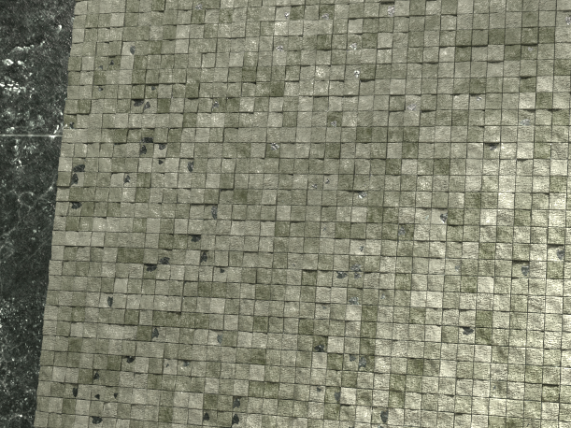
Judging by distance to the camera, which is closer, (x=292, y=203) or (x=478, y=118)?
(x=478, y=118)

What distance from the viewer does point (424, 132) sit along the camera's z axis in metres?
1.01

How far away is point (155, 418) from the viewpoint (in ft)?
3.57

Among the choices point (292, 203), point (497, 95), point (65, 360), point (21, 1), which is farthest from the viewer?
point (21, 1)

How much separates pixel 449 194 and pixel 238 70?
13.2 inches

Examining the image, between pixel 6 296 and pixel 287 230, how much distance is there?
1.39 ft

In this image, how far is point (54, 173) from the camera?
1.21 metres

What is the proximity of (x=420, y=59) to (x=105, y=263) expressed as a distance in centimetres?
50

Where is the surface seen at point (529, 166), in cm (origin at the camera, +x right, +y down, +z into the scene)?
(29, -6, 95)

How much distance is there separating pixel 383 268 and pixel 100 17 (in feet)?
1.80

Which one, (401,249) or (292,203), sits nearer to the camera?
(401,249)

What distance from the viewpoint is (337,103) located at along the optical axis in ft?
3.47

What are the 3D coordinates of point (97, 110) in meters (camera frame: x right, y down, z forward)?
(-0.25, -0.14, 1.19)

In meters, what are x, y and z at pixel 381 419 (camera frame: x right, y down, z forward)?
(0.12, 0.25, 0.98)

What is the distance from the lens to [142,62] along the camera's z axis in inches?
46.3

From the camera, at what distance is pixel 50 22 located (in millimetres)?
1247

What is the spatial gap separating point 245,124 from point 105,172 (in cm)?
21

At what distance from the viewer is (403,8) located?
40.9 inches

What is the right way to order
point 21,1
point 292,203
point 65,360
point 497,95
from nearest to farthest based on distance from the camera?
point 497,95, point 292,203, point 65,360, point 21,1

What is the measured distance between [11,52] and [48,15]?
0.25 ft

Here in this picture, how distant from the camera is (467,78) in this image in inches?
39.1

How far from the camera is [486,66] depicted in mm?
988

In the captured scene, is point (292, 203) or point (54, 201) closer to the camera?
point (292, 203)
